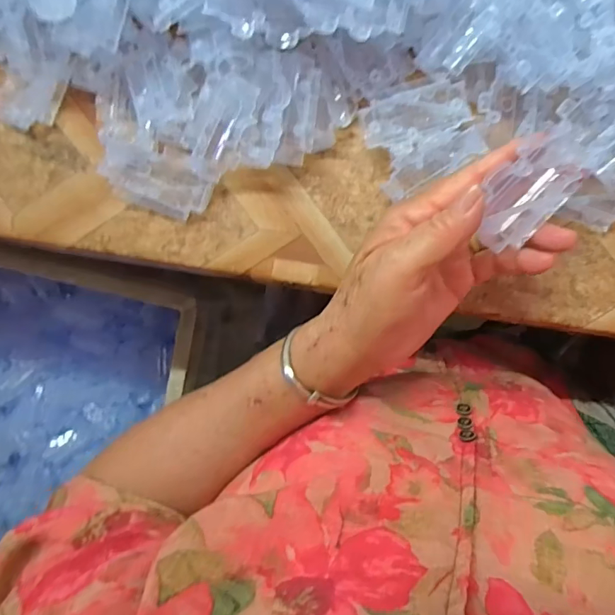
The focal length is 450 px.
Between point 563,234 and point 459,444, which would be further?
point 459,444

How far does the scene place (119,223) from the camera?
351 mm

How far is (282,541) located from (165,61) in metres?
0.293

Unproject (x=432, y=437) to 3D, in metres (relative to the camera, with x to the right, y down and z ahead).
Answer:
(0.085, 0.083, 0.286)

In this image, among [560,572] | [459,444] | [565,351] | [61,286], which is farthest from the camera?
[61,286]

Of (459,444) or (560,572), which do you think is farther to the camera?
(459,444)

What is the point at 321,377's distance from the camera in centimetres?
26.3

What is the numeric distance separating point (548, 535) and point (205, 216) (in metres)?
0.292

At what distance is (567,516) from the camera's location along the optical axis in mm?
233

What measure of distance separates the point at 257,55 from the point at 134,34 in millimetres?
89

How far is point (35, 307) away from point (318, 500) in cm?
76.6

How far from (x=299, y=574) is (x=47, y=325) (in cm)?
74.6

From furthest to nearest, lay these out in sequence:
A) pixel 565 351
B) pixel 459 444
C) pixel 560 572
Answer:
1. pixel 565 351
2. pixel 459 444
3. pixel 560 572

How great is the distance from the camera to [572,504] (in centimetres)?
23.8

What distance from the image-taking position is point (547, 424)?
30.4cm

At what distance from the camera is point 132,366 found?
35.44 inches

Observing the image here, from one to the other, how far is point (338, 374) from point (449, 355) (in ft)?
0.614

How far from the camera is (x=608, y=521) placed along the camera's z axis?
23.0cm

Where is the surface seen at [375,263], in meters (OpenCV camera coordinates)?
(0.037, -0.023, 0.222)

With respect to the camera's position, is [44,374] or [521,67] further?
[44,374]

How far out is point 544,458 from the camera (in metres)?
0.273

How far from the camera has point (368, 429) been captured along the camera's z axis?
0.276m

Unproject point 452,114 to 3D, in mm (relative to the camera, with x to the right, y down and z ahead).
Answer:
(96, -126, 270)
